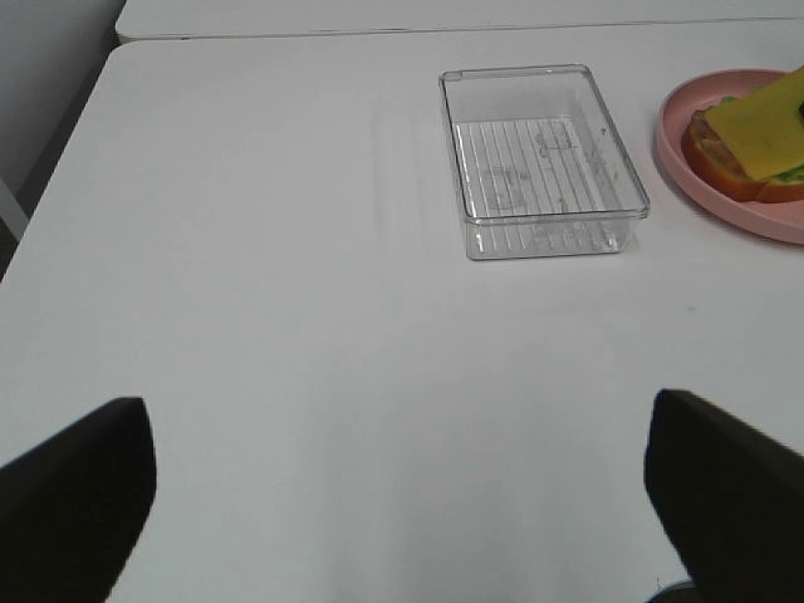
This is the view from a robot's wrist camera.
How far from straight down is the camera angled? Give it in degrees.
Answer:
38
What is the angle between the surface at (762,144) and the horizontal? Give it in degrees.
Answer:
6
